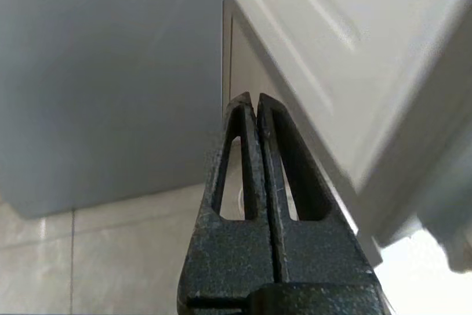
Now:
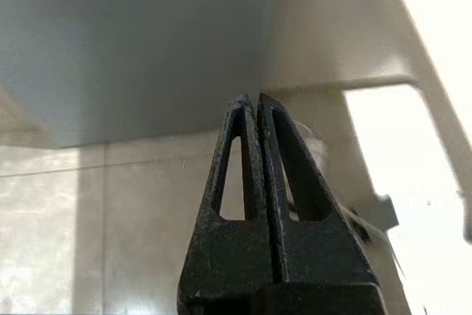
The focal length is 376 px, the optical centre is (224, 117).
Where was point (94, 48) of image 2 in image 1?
[56, 98]
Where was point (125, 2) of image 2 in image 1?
[84, 48]
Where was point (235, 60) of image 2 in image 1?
[195, 104]
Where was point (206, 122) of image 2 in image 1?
[175, 177]
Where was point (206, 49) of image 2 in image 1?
[165, 94]
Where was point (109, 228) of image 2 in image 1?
[76, 302]
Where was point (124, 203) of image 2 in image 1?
[93, 272]
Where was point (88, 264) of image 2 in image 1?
out of view
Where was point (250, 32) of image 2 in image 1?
[206, 74]
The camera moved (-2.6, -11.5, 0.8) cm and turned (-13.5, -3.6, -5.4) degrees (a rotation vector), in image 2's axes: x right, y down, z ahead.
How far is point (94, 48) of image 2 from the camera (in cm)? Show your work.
In image 1: (56, 98)
Lens distortion: small
Corrected for the turn = (56, 98) rotated by (13.5, 3.6, 5.4) degrees = (84, -7)
Parallax in y = -7 − 48 = -55 px
Pixels from centre = -7 − 117 = -124 px
Depth = (focal length × move down − pixels from centre × move ahead) / parallax = (376 × (-11.5) − (-124) × 0.8) / (-55) = (-4324 − (-99.2)) / (-55) = -4224.8 / (-55) = 76.8 cm
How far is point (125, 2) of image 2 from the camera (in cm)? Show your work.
In image 1: (84, 48)
Lens distortion: small
Corrected for the turn = (84, 48) rotated by (13.5, 3.6, 5.4) degrees = (112, -60)
Parallax in y = -60 − 2 = -62 px
Pixels from centre = -60 − 117 = -177 px
Depth = (focal length × move down − pixels from centre × move ahead) / parallax = (376 × (-11.5) − (-177) × 0.8) / (-62) = (-4324 − (-141.6)) / (-62) = -4182.4 / (-62) = 67.5 cm
